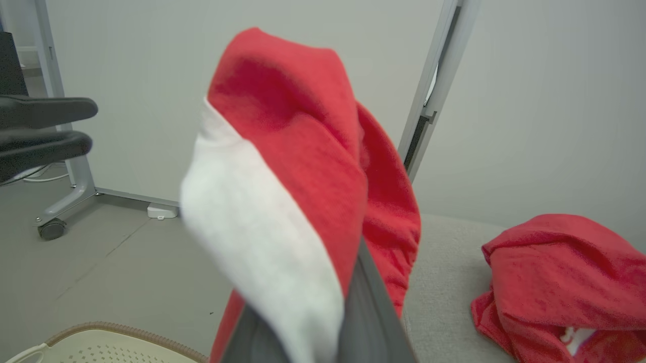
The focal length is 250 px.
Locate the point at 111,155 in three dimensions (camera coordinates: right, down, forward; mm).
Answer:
(-652, -77, 753)

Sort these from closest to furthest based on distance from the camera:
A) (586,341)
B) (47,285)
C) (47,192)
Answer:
1. (586,341)
2. (47,285)
3. (47,192)

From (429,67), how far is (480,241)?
0.416 meters

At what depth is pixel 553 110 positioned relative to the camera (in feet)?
1.954

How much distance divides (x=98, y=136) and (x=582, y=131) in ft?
4.478

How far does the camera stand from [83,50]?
615 millimetres

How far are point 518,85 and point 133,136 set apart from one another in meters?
1.047

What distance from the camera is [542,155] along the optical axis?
652mm

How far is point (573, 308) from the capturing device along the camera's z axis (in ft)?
0.612

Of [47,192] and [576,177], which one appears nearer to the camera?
[576,177]

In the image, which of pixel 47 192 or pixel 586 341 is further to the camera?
pixel 47 192

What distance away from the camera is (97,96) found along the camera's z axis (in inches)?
26.33

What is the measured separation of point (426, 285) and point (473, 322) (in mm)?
64

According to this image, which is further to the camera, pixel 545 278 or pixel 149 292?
pixel 149 292

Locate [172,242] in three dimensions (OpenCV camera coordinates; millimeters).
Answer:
(-459, 196, 761)

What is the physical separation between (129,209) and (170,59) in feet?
1.846

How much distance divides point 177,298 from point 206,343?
0.150 m

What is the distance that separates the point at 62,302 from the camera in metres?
0.541

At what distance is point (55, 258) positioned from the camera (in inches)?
25.03

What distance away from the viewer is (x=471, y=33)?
543 millimetres

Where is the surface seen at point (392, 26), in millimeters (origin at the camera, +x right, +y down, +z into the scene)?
(163, -347, 551)

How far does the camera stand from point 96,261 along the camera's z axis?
0.651 meters

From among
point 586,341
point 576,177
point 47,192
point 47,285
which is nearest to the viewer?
point 586,341
